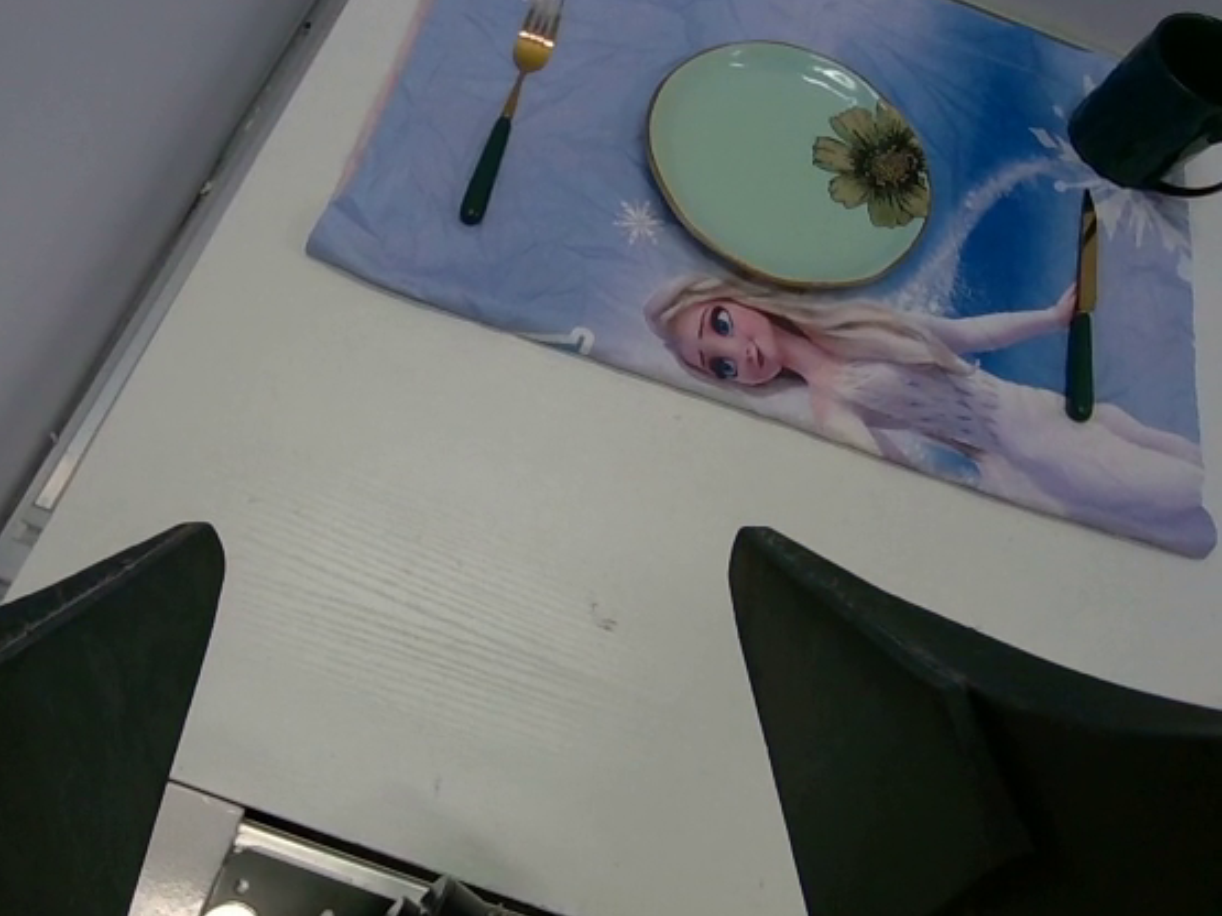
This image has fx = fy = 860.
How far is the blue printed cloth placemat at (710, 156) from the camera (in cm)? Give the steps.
Real size ≈ 56.8 cm
Edge pixels: (408, 54), (1192, 320)
Size in the image = sqrt((1192 - 408)^2 + (320 - 54)^2) = 828 px
Distance = focal length * real size / size in the image = 860 * 56.8 / 828 = 59.0 cm
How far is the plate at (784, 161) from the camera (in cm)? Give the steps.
Real size ≈ 19.9 cm
Edge pixels: (663, 82), (910, 247)
Size in the image = sqrt((910 - 663)^2 + (247 - 82)^2) = 297 px
Distance = focal length * real size / size in the image = 860 * 19.9 / 297 = 57.6 cm
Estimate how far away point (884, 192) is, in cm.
58.1
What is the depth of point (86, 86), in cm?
41.2
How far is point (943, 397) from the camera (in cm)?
53.4
